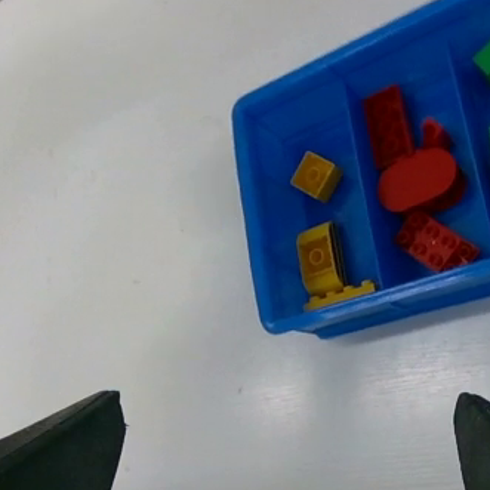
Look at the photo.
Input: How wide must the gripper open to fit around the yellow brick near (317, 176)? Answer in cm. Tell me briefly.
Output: In reality, the yellow brick near (317, 176) is 3.8 cm wide.
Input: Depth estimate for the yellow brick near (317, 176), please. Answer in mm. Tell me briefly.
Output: The distance between the lens and the yellow brick near (317, 176) is 495 mm.
